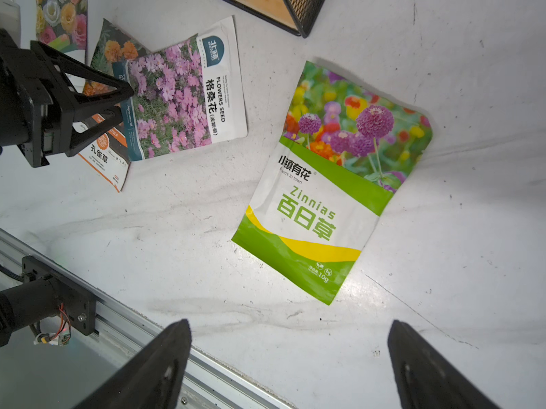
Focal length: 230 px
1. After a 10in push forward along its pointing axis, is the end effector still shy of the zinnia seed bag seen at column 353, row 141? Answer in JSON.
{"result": false}
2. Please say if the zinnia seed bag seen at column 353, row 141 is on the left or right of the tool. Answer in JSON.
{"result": "right"}
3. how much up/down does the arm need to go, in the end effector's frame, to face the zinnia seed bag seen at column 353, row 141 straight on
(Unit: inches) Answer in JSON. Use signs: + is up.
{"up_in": 1.8}
